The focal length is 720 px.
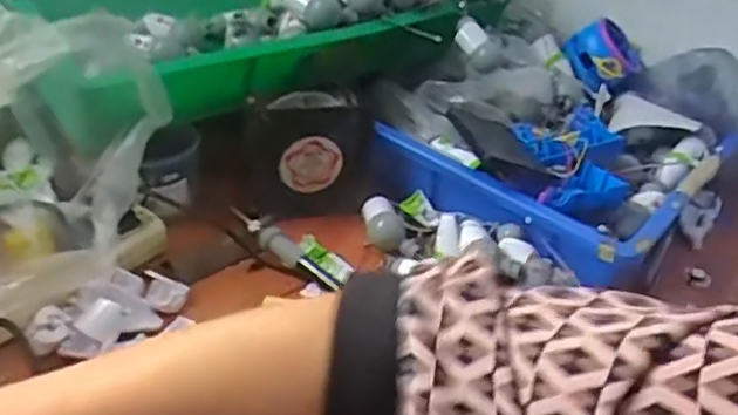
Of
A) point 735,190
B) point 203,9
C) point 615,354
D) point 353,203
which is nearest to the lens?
point 615,354

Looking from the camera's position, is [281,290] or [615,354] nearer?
[615,354]

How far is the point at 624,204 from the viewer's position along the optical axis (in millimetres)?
692

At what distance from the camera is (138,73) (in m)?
0.57

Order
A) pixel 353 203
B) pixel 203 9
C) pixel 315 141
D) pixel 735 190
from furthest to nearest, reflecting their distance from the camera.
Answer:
1. pixel 203 9
2. pixel 735 190
3. pixel 353 203
4. pixel 315 141

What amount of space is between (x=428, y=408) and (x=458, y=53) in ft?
1.83

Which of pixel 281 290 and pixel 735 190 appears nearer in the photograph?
pixel 281 290

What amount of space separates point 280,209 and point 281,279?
0.12 m

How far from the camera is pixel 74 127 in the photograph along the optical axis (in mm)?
604

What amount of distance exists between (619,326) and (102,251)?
40.6 cm

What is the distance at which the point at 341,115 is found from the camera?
0.64 meters

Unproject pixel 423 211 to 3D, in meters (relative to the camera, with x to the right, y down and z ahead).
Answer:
(0.053, 0.004, 0.704)

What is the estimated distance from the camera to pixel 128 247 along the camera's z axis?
1.877 feet

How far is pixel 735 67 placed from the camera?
781 mm

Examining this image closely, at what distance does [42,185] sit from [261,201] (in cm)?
20.0

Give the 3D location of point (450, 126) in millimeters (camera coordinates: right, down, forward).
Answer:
(84, -84, 742)

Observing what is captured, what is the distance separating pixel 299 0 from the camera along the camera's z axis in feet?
2.31

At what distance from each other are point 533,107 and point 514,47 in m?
0.07

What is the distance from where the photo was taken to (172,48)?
27.48 inches

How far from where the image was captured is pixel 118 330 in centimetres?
54.6

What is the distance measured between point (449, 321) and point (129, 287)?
36.7 centimetres

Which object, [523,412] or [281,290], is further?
[281,290]

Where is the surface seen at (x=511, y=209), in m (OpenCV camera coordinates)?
(0.130, 0.002, 0.658)
